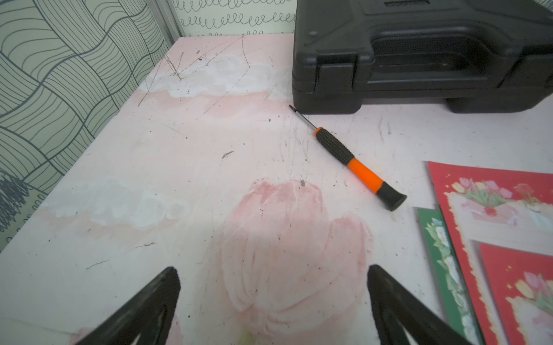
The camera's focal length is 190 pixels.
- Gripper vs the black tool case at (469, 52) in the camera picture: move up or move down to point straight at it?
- Needs to go up.
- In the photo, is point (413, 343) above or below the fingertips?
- In the photo, point (413, 343) is below the fingertips.
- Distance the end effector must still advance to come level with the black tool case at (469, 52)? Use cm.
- About 13.5 cm.
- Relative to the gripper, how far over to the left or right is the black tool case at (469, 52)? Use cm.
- Looks like 17.5 cm to the right.
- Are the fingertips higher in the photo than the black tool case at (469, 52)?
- No.
